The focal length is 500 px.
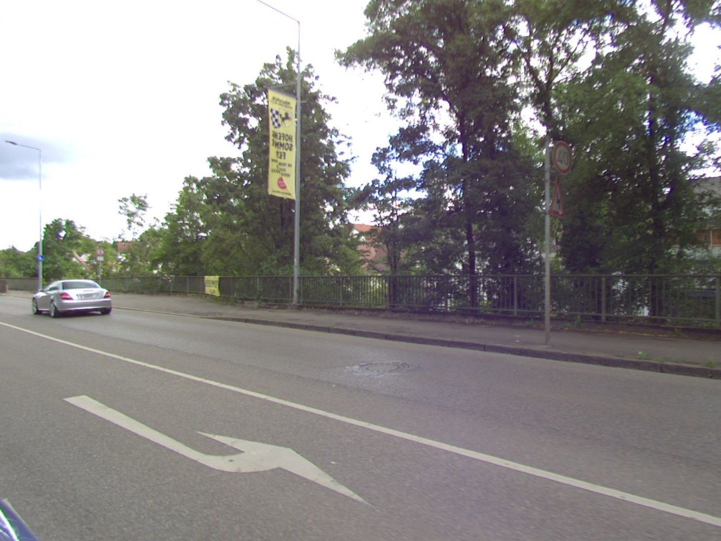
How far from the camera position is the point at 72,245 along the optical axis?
181ft

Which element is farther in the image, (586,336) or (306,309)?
(306,309)

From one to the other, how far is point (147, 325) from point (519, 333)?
425 inches

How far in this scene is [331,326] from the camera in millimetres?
12489

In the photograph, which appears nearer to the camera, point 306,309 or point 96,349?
point 96,349

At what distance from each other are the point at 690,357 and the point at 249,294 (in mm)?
16812

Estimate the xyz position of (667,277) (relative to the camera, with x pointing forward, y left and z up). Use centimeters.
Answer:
(961, -616, -14)

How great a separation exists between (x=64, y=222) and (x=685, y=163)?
5941cm

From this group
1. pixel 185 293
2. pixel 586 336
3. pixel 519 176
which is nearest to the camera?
pixel 586 336

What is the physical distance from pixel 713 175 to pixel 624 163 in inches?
94.8

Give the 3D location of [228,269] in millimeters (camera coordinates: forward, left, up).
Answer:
(33407, 8497, 30)

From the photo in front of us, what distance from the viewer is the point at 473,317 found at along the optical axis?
501 inches

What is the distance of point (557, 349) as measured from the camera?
8246 mm

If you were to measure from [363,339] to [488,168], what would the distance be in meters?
5.45

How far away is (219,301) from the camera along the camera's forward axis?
2327cm

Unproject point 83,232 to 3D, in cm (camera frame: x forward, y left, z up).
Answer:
(4990, 2611, 347)

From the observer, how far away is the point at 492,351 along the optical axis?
350 inches

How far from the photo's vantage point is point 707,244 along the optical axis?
35.0 ft

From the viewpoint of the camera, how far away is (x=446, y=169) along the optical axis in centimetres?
1316

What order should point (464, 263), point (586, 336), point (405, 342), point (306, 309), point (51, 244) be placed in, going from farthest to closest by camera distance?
point (51, 244) → point (306, 309) → point (464, 263) → point (405, 342) → point (586, 336)

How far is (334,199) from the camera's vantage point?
2319 cm

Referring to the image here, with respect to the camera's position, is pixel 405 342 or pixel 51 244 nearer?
pixel 405 342

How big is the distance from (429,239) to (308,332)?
3990mm
